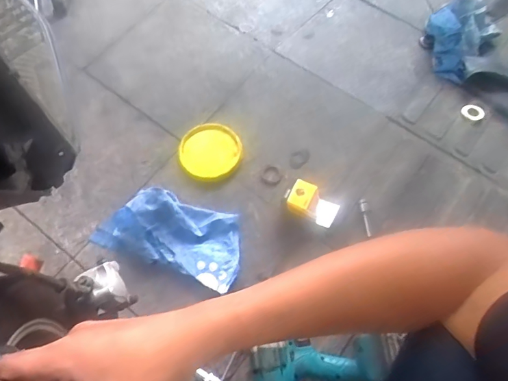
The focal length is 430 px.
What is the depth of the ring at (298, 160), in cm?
85.8
